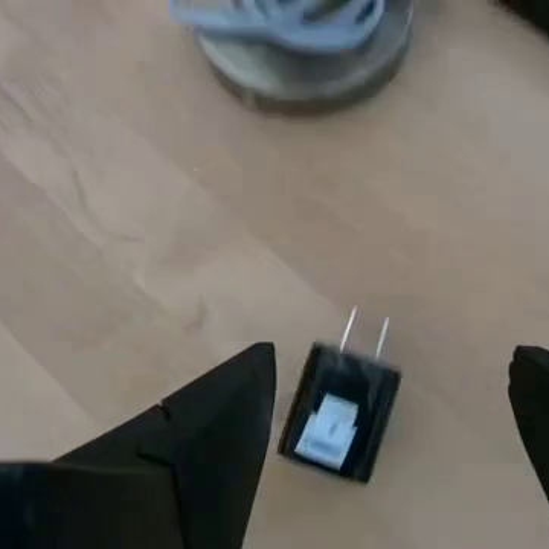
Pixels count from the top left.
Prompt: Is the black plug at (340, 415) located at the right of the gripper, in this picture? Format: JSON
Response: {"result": false}

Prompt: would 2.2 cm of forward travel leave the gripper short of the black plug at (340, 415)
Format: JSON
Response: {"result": true}

